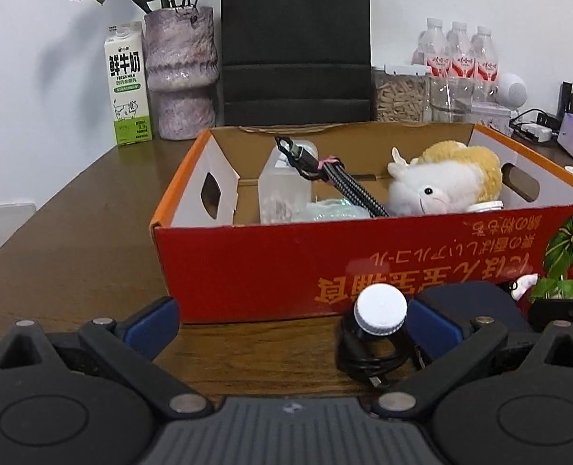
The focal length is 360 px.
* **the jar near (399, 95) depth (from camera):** 583 mm.
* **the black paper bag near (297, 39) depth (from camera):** 536 mm.
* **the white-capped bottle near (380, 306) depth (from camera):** 192 mm.
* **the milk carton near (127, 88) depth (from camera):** 575 mm.
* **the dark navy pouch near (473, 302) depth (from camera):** 187 mm.
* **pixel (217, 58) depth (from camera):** 578 mm.
